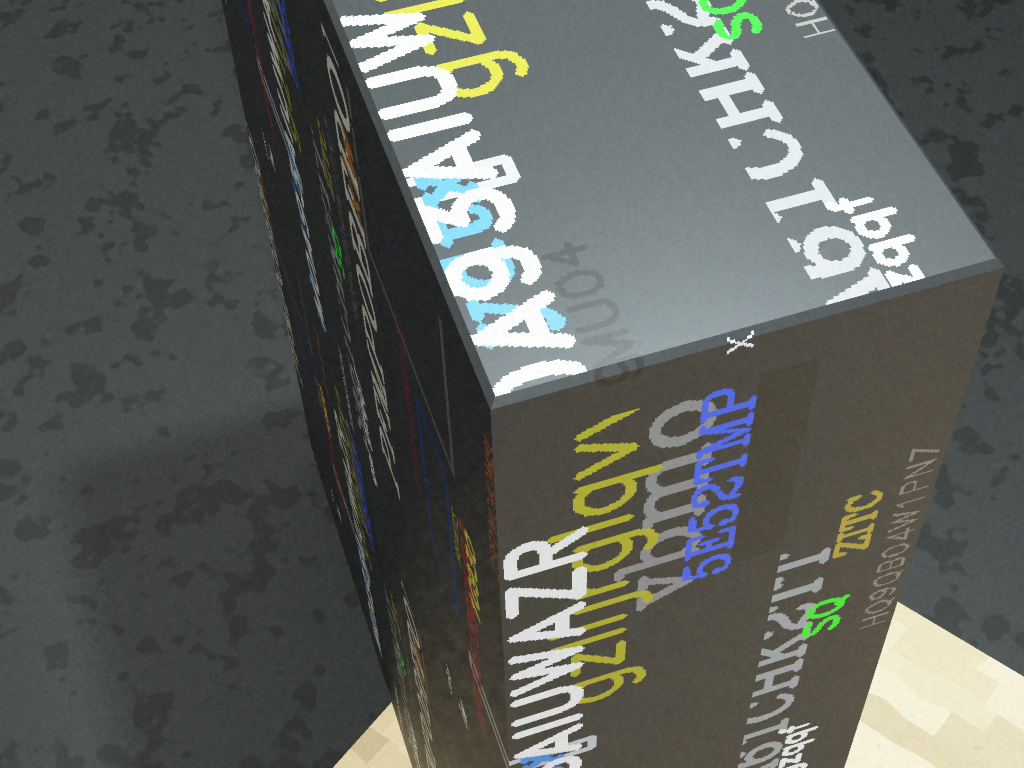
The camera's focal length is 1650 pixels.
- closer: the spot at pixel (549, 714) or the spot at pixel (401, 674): the spot at pixel (549, 714)
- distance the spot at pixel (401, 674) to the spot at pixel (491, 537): 20 cm
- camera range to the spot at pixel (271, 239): 41 cm
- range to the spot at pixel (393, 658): 39 cm
